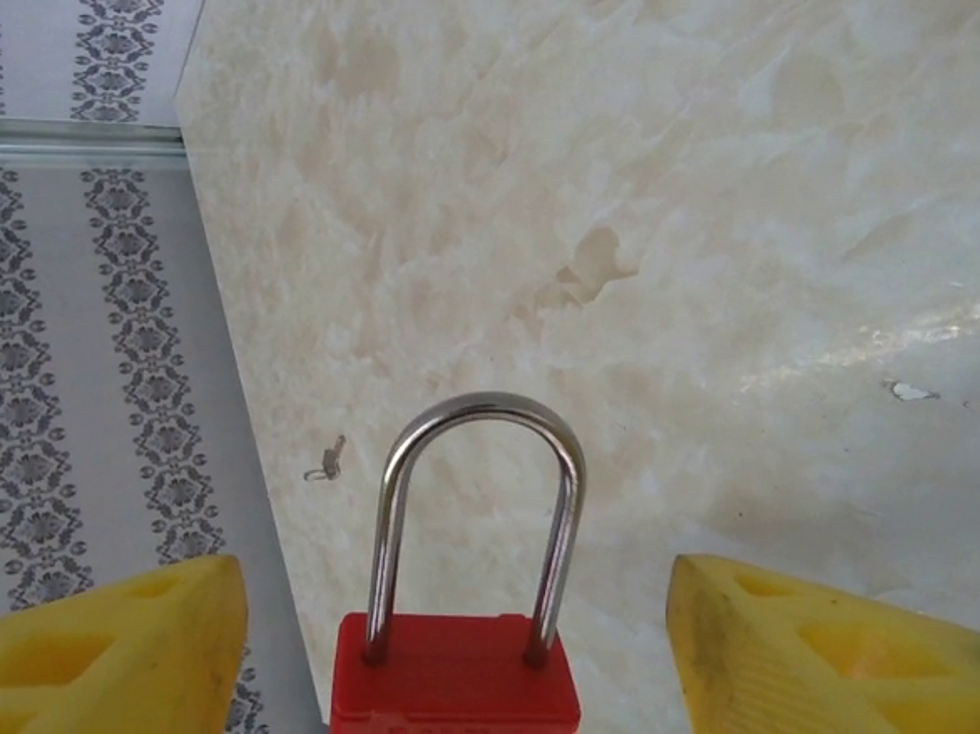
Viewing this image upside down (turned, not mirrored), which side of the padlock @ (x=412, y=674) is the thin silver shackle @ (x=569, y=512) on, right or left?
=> Left
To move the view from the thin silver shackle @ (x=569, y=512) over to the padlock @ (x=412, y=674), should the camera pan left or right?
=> Left
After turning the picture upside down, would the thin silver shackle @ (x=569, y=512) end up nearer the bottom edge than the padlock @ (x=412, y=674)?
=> Yes
